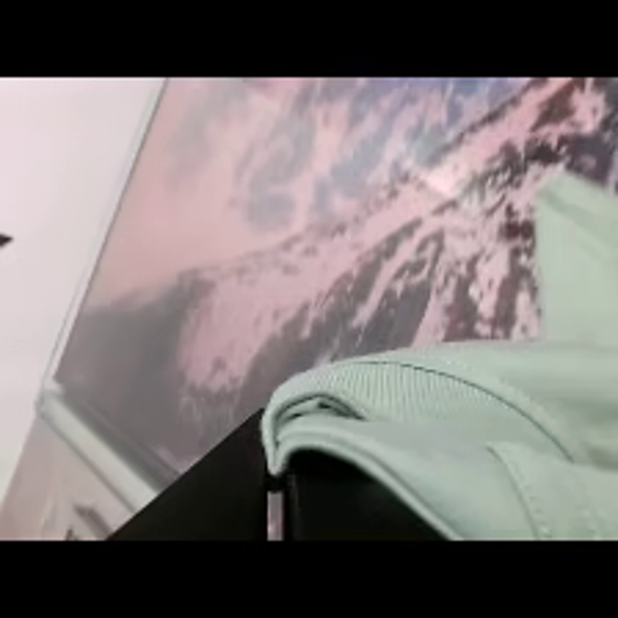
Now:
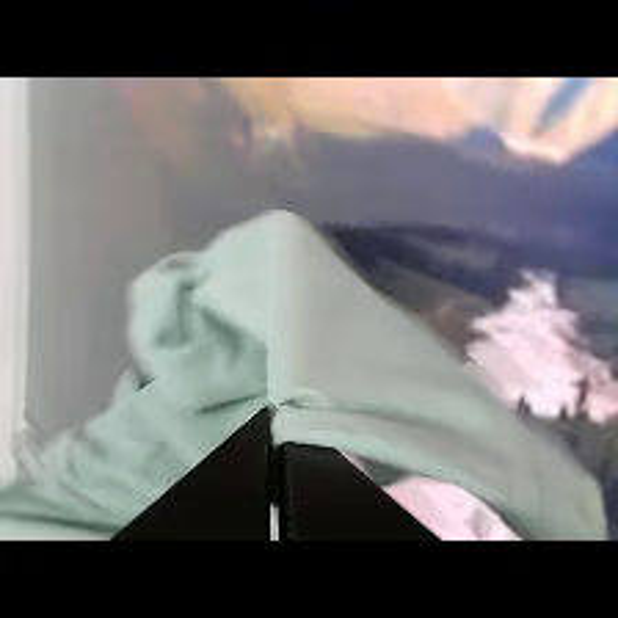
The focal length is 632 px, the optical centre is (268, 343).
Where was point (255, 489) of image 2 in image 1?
on the gripper
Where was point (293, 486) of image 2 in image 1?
on the gripper
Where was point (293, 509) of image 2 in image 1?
on the gripper
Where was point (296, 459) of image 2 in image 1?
on the gripper
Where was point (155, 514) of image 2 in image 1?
on the gripper
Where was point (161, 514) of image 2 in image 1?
on the gripper
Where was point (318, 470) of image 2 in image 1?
on the gripper
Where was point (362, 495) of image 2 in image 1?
on the gripper
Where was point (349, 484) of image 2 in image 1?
on the gripper
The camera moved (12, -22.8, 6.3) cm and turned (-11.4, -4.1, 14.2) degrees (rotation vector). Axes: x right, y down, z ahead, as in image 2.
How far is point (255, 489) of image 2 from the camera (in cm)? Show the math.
Match in image 1: it moves with the camera, so can't triangulate
Estimated depth ≈ 14.4 cm
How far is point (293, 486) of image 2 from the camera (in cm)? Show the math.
Match in image 1: it moves with the camera, so can't triangulate
Estimated depth ≈ 14.4 cm
